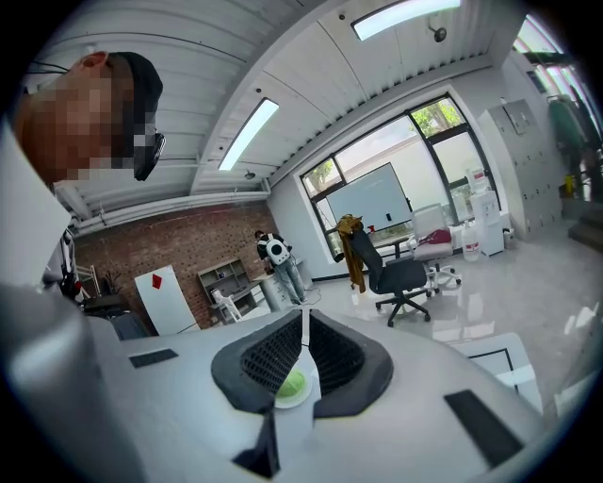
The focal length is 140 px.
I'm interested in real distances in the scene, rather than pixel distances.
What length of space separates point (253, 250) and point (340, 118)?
3.122 metres

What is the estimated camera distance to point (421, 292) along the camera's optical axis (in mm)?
1291

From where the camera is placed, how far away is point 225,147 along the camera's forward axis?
68.48 inches

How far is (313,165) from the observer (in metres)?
2.909

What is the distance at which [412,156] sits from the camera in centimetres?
187.6

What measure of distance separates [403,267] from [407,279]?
138 mm

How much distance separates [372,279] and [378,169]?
1.513 meters

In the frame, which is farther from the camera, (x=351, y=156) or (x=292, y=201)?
(x=292, y=201)

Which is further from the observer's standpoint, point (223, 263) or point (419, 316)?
point (223, 263)

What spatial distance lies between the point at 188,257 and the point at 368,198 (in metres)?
3.086

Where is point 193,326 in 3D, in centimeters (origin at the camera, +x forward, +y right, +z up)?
(137.8, -139.8, -110.1)

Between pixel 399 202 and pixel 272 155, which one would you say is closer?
pixel 399 202

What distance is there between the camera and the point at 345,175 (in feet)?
8.718

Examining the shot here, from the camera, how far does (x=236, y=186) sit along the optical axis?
2976mm

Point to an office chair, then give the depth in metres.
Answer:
(400, 274), 1.112 metres

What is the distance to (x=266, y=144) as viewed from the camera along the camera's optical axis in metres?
2.087

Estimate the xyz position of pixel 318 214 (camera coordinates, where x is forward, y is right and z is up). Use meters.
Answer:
(3.212, 0.352, 0.588)

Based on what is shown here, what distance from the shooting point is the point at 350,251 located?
1.432 meters
